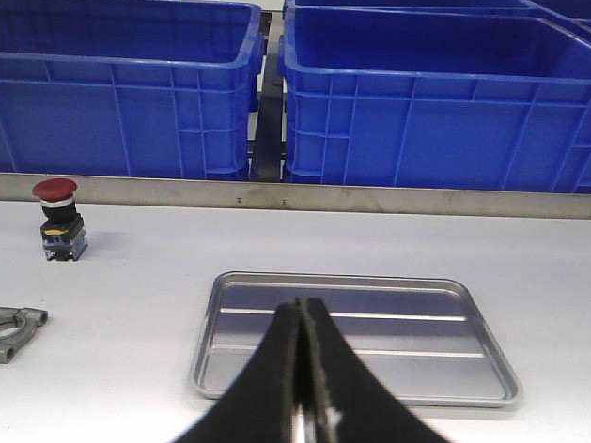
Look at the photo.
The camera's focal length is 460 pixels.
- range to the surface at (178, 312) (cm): 40.5
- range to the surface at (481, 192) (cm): 57.9
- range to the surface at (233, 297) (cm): 42.2
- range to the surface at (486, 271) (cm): 48.5
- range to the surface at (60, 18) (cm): 74.3
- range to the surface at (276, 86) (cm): 85.9
